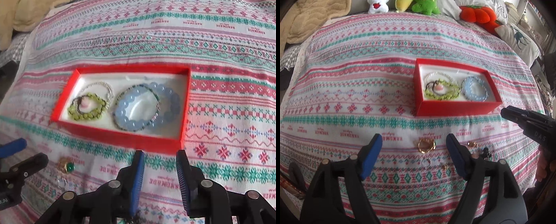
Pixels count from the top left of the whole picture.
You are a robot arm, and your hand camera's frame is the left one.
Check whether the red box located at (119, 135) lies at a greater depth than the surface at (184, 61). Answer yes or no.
no

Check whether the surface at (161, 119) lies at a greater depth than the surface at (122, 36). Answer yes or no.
no

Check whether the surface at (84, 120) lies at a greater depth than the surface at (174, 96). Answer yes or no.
yes

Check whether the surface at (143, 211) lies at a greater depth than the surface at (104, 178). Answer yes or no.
no

